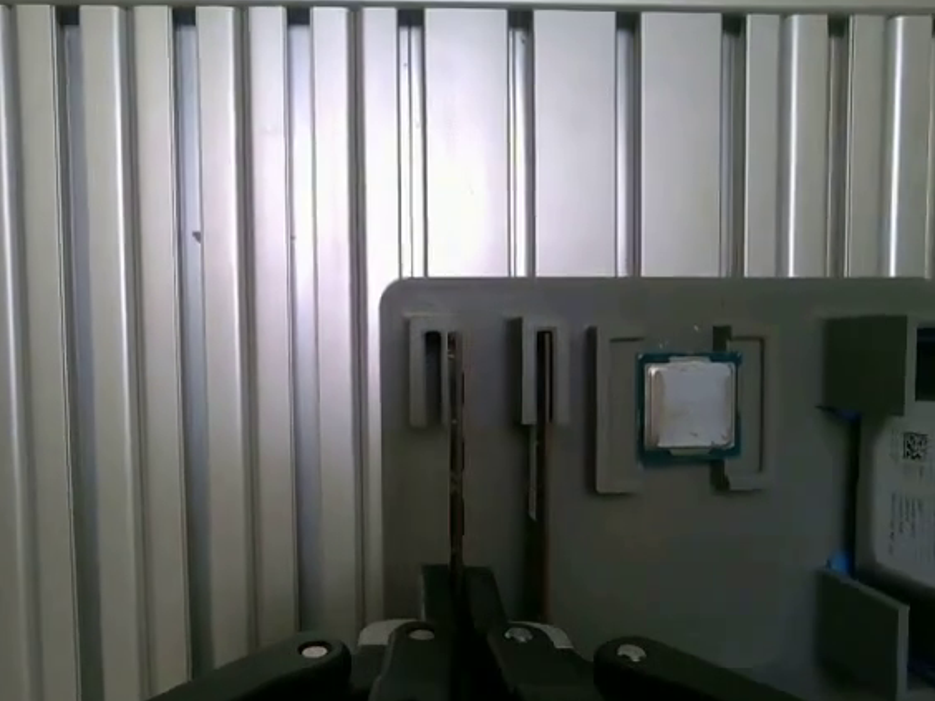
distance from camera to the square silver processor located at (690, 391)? approx. 22.0 centimetres
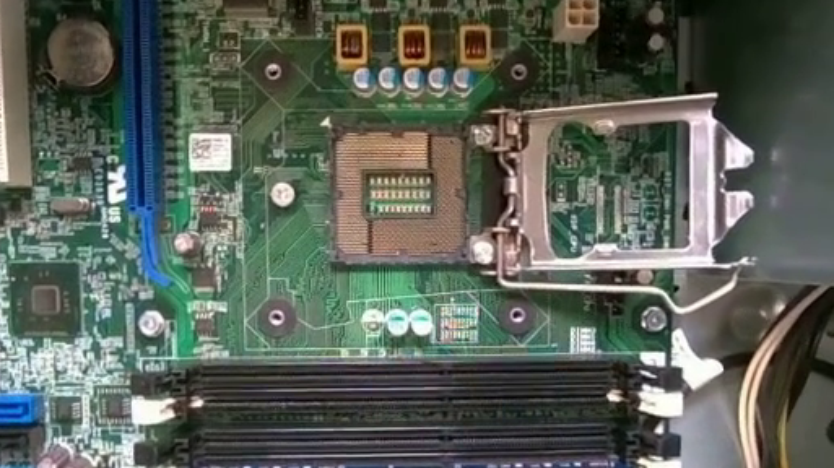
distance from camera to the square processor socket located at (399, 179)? approx. 19.8 centimetres
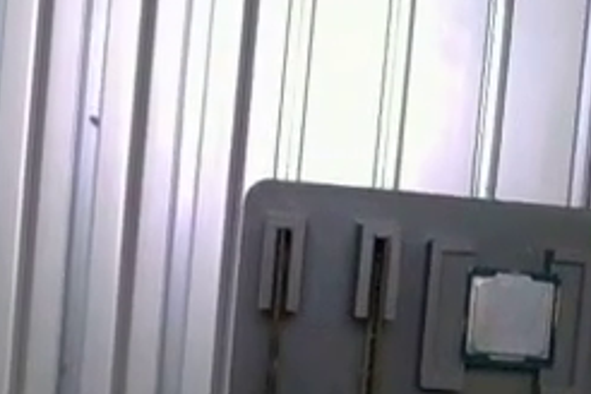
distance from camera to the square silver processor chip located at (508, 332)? approx. 36.4 centimetres
